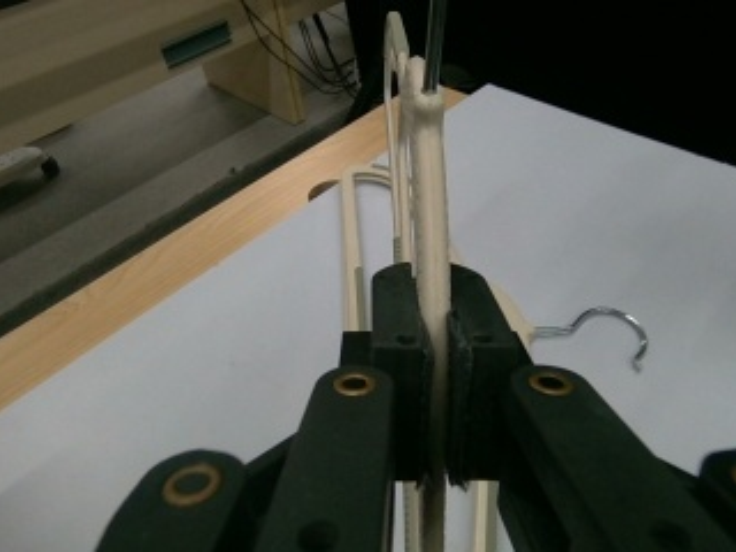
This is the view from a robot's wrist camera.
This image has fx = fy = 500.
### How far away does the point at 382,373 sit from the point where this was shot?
about 8 centimeters

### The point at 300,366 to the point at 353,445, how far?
about 30 centimeters

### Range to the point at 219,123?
about 179 centimeters

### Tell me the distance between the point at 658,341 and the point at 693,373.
about 3 centimeters

